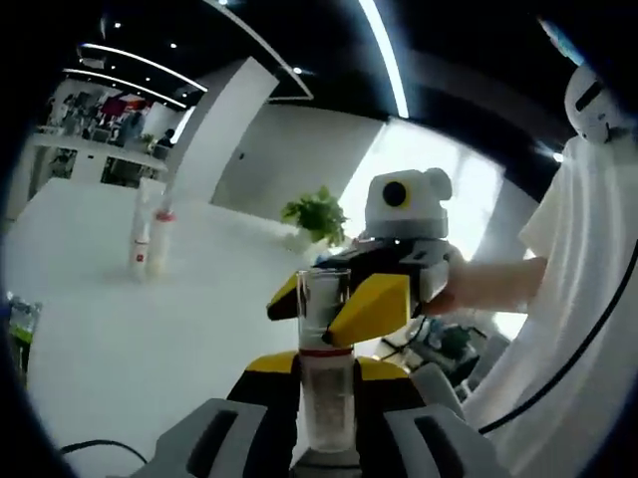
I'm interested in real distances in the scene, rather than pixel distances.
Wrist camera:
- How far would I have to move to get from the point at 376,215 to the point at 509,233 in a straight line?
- 279 centimetres.
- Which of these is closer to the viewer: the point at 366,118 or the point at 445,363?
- The point at 445,363.
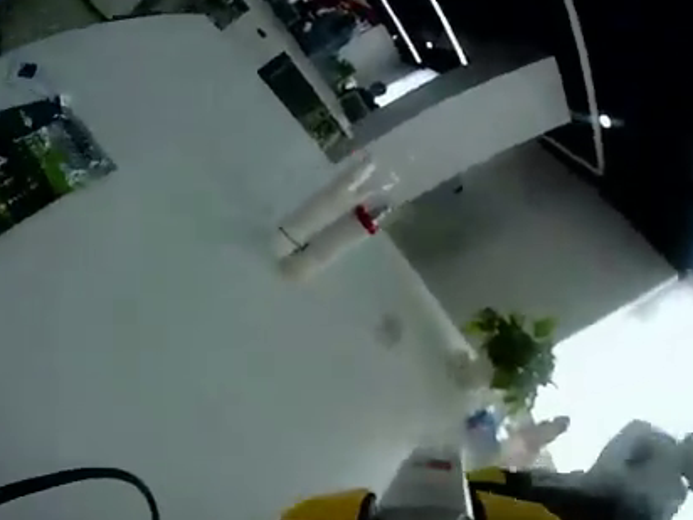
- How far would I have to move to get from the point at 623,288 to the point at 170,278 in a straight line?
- 296 centimetres.
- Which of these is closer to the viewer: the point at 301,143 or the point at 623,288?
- The point at 301,143.
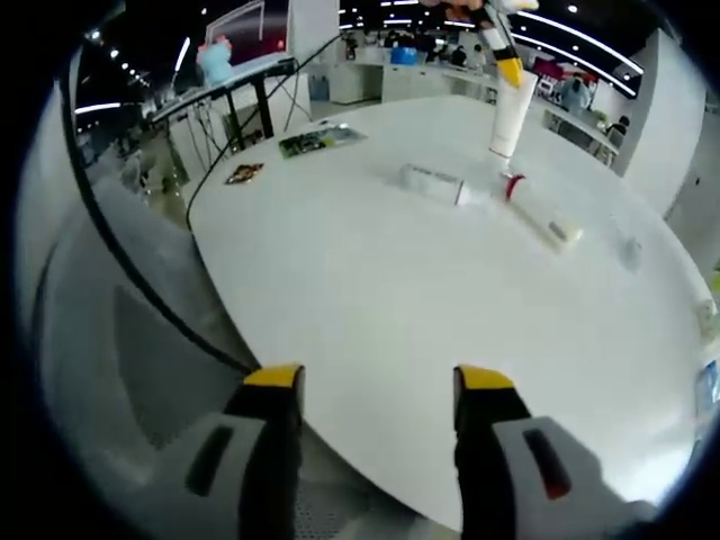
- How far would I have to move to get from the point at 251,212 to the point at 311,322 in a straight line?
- 18 centimetres.
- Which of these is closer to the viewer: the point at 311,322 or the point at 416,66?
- The point at 311,322.
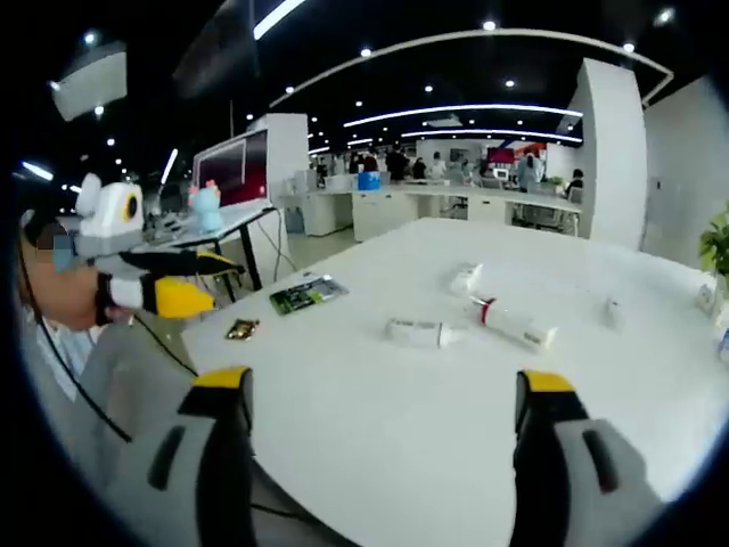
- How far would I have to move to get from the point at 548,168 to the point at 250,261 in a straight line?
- 585 centimetres.
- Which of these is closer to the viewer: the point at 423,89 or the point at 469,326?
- The point at 469,326.
